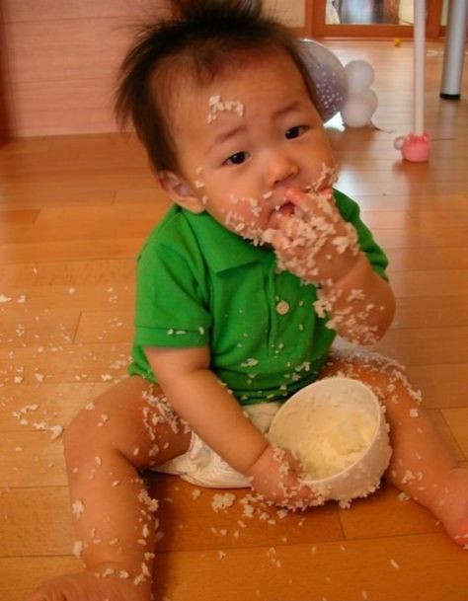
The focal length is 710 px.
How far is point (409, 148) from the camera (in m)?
1.733
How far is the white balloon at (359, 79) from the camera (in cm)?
205.7
